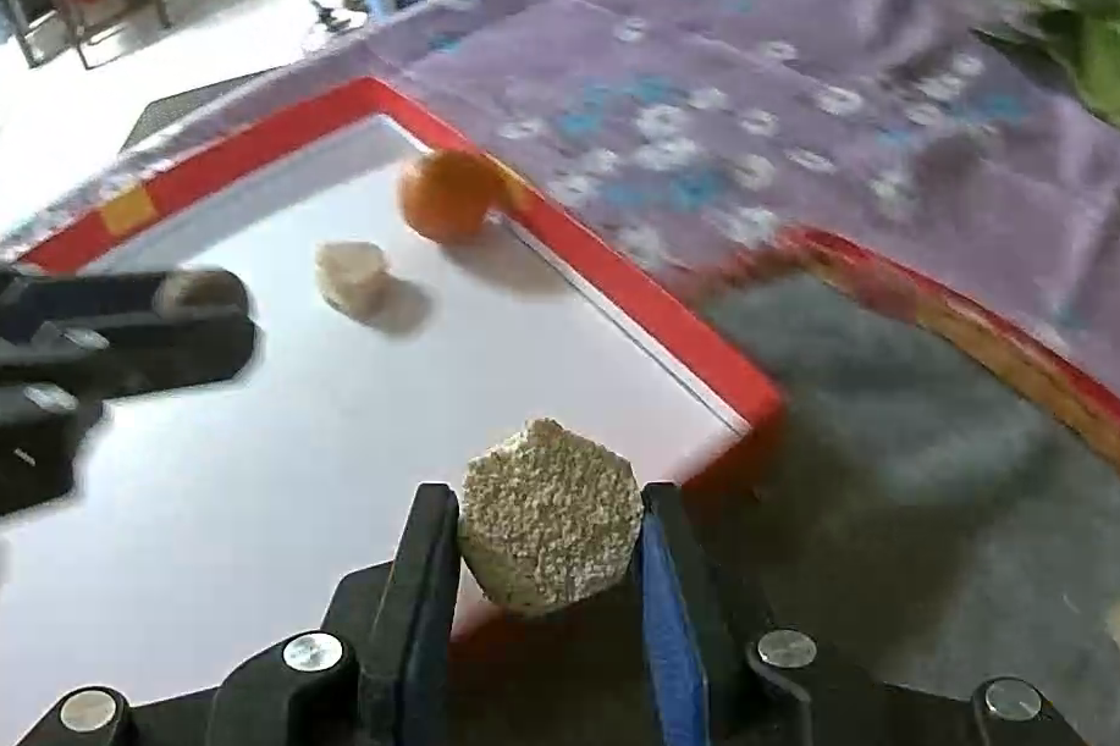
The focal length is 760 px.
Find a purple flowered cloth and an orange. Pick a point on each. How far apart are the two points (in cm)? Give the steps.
Purple flowered cloth: pixel (705, 92), depth ~ 34.2 cm
Orange: pixel (447, 192), depth ~ 26.5 cm
Gap in the image plane ~ 12.9 cm
Depth gap = 34.2 - 26.5 = 7.7 cm
Total distance = sqrt(gap in the image plane**2 + depth gap**2) = sqrt(12.9**2 + 7.7**2) = 15.0 cm
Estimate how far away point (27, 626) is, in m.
0.18
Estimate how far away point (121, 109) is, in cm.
221.1
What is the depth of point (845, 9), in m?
0.39
